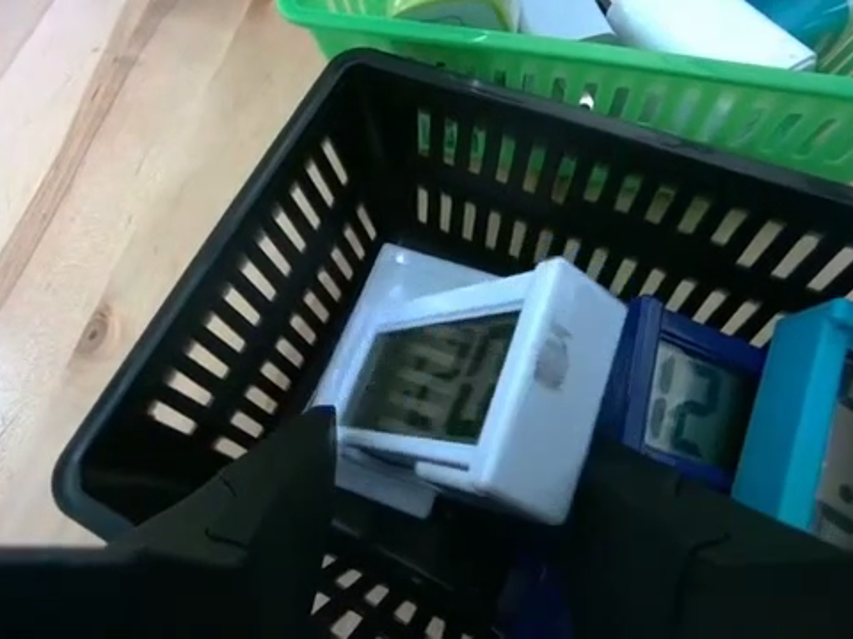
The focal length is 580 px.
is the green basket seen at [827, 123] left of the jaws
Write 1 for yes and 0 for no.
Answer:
0
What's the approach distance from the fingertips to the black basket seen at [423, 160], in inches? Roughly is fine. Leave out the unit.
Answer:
2
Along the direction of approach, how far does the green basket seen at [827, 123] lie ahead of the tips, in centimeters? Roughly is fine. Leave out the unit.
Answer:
3
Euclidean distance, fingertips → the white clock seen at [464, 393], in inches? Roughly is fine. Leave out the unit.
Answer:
1
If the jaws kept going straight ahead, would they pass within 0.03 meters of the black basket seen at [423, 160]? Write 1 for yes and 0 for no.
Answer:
0
